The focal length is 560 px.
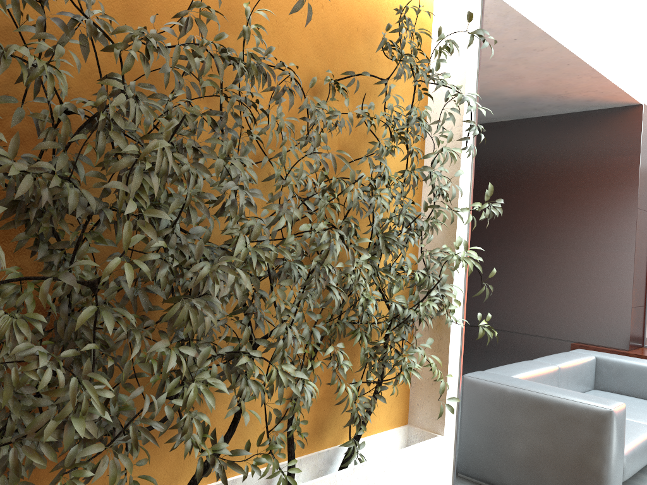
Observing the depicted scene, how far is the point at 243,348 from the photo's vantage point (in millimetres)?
2042

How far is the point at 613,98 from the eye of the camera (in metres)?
5.32

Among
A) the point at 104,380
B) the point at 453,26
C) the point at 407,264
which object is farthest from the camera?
the point at 453,26

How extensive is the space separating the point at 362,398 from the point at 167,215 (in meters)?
1.36

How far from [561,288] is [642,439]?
266cm

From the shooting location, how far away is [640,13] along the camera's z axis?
5.31 m

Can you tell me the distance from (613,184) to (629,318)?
133 centimetres

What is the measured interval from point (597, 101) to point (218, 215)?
15.5ft

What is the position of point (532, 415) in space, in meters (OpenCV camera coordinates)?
(1.21, 1.00, 3.26)

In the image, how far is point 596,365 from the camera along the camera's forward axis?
4677 millimetres

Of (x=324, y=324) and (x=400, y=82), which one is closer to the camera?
(x=324, y=324)

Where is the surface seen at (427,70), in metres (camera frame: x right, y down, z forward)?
(0.50, -0.84, 2.72)

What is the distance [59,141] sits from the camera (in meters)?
1.64

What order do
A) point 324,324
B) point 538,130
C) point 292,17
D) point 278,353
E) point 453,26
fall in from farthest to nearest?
point 538,130 > point 453,26 > point 324,324 > point 292,17 > point 278,353

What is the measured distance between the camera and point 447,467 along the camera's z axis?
3.19 m

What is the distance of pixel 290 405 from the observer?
2.28m

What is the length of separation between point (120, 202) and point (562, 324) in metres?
5.31

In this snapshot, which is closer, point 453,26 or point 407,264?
point 407,264

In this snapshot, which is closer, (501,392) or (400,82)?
(400,82)

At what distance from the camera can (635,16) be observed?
17.1 feet

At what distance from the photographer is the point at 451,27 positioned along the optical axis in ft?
10.7

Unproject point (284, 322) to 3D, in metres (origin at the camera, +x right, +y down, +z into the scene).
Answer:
(-0.15, 0.31, 2.15)

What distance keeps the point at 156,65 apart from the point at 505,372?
2.89 metres
